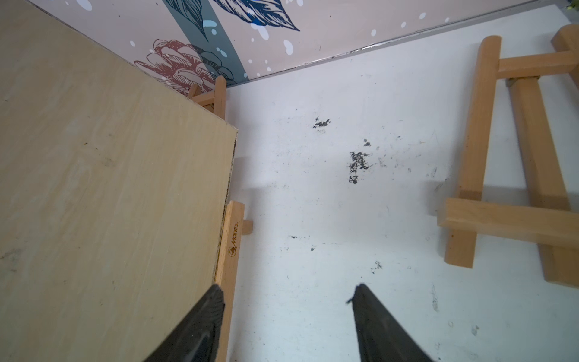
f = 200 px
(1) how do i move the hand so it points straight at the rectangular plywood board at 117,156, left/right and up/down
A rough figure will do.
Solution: 7 inches to the left / 1 inch up
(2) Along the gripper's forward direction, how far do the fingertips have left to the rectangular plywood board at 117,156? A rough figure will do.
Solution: around 5 inches
